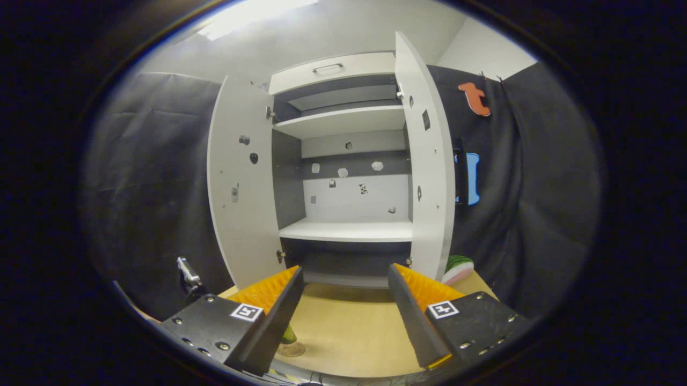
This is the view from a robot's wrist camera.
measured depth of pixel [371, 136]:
703mm.
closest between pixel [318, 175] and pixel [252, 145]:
Pixel [252, 145].
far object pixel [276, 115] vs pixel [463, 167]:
Pixel [463, 167].
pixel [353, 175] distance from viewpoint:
749mm.
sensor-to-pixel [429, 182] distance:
295mm.
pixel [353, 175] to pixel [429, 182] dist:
475mm.
